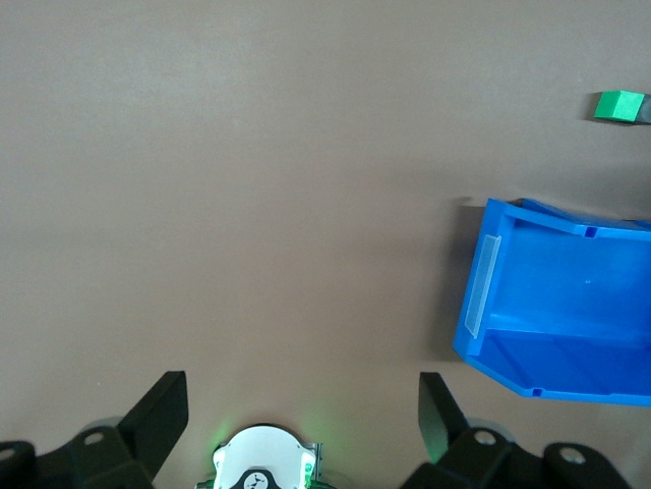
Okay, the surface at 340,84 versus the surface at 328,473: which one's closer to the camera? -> The surface at 340,84.
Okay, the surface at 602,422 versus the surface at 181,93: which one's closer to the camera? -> The surface at 181,93.
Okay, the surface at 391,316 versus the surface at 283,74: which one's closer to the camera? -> The surface at 283,74.
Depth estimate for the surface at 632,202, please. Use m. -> Around 0.584 m.
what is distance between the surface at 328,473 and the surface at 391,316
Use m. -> Around 0.349 m.
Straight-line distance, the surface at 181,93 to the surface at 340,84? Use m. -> Around 0.215 m.
